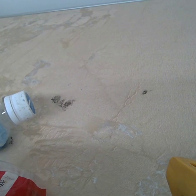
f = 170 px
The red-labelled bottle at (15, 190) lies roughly 5 centimetres from the fingertips.
